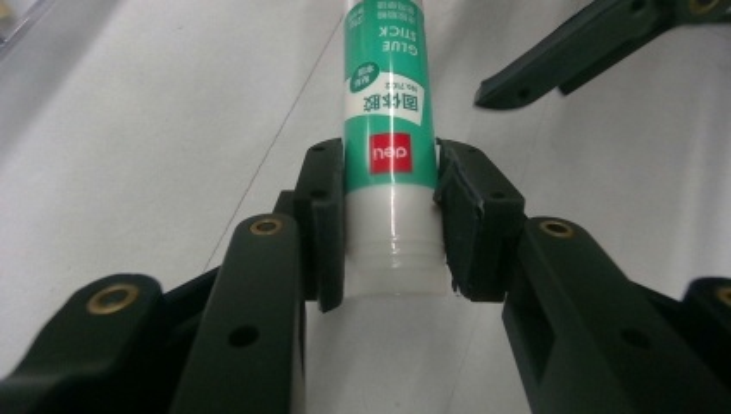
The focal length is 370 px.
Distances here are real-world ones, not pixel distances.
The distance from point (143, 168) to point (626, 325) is 5 in.
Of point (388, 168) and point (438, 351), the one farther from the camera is point (438, 351).
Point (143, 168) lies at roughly 5 in from the camera.
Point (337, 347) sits 5 in from the camera.
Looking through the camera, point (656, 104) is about 6 in away.
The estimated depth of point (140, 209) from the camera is 5 in.
